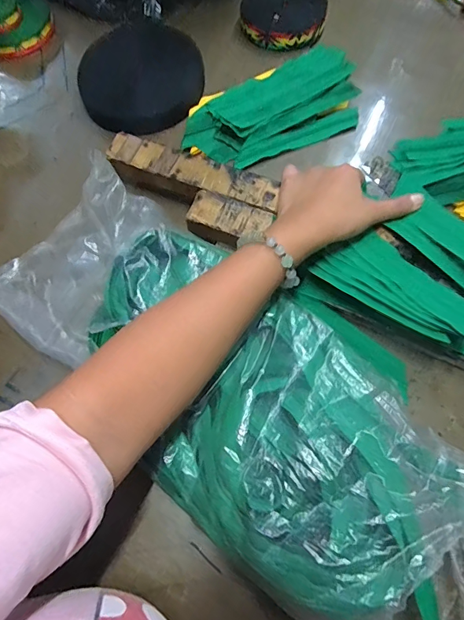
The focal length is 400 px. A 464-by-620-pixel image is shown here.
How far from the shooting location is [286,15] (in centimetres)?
52.8

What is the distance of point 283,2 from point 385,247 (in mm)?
384

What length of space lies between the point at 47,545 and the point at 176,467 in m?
0.124

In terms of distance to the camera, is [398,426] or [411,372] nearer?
[398,426]

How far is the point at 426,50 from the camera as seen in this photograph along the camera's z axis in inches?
21.86

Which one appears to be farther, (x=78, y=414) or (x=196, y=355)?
(x=196, y=355)

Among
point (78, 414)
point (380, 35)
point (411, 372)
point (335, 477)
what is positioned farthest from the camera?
point (380, 35)

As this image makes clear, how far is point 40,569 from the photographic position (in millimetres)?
198

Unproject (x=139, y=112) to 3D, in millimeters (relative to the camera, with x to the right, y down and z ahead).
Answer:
(-112, -238, 480)

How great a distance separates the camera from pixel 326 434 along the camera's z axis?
0.284 metres

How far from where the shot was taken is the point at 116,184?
35.3cm

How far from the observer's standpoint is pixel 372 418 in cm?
28.7

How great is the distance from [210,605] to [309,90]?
527mm

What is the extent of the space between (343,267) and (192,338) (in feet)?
0.531

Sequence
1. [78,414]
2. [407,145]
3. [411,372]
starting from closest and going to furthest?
[78,414], [411,372], [407,145]

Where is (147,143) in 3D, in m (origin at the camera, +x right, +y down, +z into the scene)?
(-0.090, -0.177, 0.424)

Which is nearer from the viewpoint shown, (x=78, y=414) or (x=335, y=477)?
(x=78, y=414)

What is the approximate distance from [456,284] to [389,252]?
63 millimetres

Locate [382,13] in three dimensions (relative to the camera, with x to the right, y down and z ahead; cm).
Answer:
(21.6, -42.5, 57.0)

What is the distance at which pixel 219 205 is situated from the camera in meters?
0.392

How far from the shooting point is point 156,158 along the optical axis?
0.416 metres

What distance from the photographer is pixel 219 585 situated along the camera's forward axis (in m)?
0.330

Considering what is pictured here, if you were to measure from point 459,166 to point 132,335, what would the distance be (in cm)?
38.6
